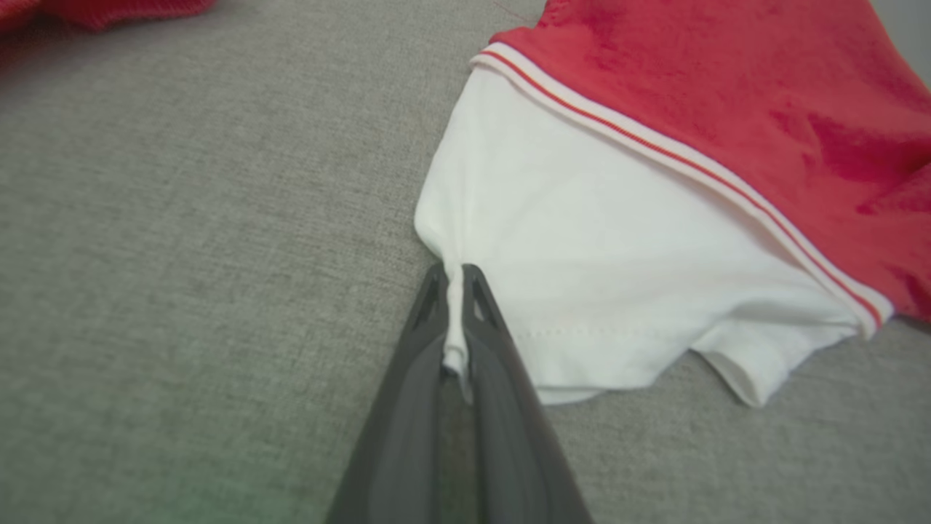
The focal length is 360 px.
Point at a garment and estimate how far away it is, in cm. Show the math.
Position in the image: (638, 274)
Opposite edges: (423, 192), (776, 388)
Span in pixels = √((776 - 423)² + (388 - 192)²) = 404 px
Actual span ≈ 11.1 cm
Distance = focal length × actual span / span in pixels = 360 × 11.1 / 404 = 9.9 cm
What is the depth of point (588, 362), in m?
0.086
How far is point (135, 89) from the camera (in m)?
0.118
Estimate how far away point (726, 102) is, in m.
0.146
